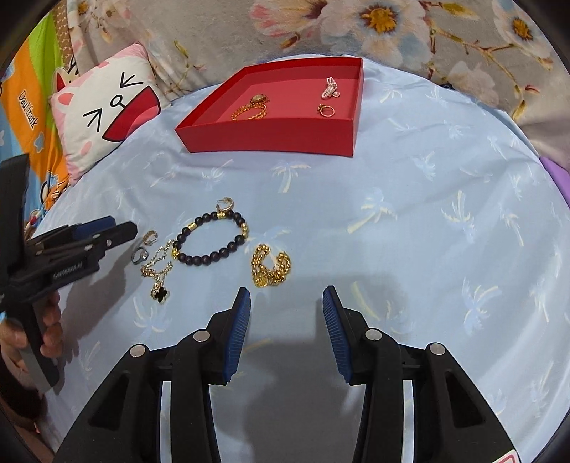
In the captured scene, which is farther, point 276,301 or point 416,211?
point 416,211

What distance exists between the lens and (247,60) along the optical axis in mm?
395

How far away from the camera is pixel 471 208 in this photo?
15.6cm

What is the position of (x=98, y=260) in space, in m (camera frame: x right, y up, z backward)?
(-0.154, -0.017, -0.131)

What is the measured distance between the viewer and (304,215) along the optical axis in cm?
18.5

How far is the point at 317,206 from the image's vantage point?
0.190 meters

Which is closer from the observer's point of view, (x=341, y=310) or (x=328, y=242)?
(x=341, y=310)

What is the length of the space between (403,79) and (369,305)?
39.6 cm

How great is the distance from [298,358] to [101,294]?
20.6cm

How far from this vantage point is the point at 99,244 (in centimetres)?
13.2

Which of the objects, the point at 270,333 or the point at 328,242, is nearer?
the point at 270,333

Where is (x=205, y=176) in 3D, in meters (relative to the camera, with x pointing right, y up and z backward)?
(-0.097, 0.076, -0.245)

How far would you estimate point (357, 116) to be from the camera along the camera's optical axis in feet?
0.698

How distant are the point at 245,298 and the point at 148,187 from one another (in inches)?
9.78

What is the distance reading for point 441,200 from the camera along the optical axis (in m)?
0.167

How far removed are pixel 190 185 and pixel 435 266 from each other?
261 mm

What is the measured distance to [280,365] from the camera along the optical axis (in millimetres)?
117

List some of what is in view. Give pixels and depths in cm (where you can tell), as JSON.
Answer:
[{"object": "small ring", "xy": [326, 110]}, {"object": "black bead bracelet", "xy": [210, 237]}, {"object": "gold chain", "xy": [271, 265]}, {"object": "hoop earring", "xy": [226, 205]}, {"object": "red tray", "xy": [271, 137], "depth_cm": 23.0}, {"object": "gold bracelet", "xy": [249, 113]}]
